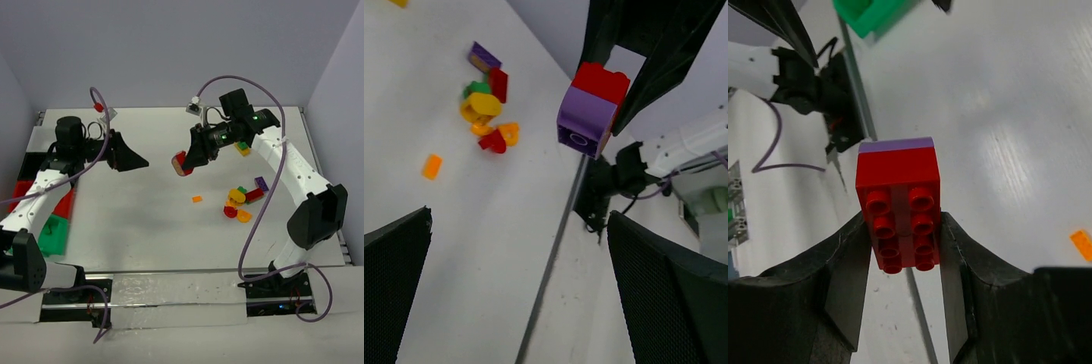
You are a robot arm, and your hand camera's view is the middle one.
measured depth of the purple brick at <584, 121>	7.2 in
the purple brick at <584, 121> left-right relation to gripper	right
